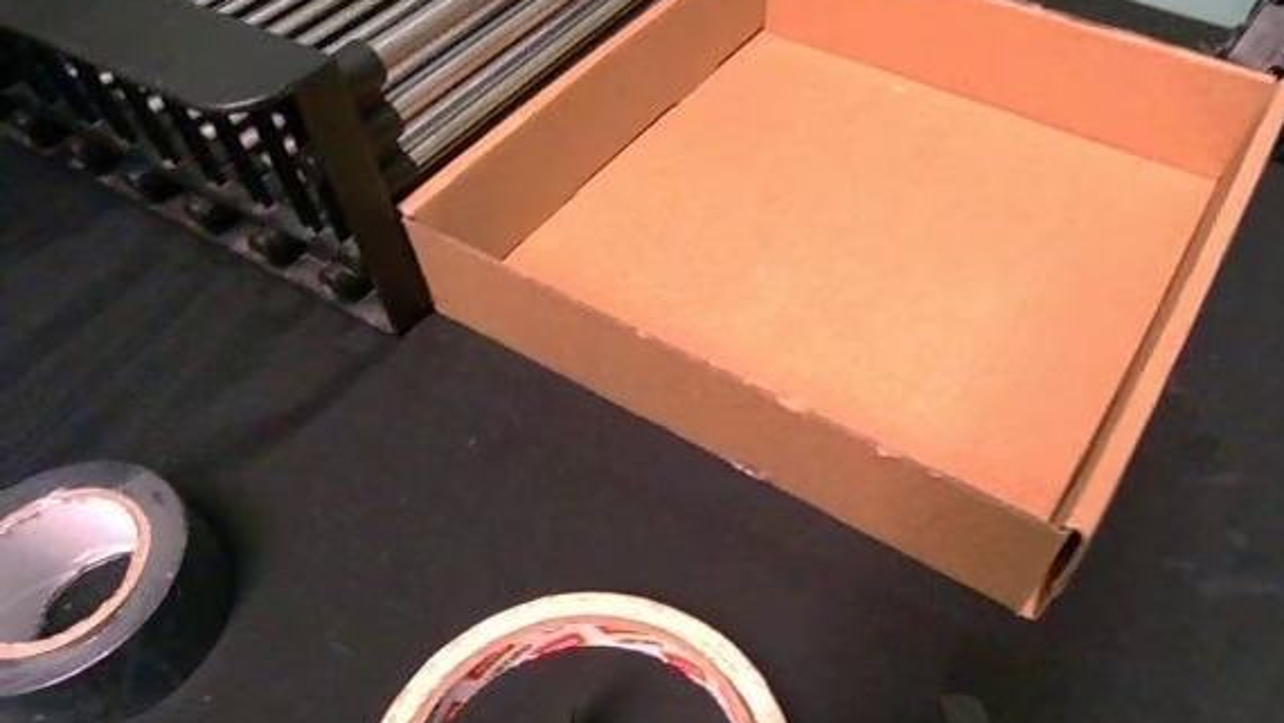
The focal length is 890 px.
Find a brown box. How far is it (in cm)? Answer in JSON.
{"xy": [679, 366], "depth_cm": 22.0}
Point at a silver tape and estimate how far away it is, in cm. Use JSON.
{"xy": [170, 582], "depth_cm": 19.6}
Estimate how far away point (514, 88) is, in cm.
27.4
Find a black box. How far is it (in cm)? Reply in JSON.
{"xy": [206, 61], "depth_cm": 20.6}
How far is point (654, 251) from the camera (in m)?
0.29
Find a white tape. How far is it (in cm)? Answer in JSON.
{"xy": [453, 692], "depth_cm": 20.0}
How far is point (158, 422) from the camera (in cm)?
25.2
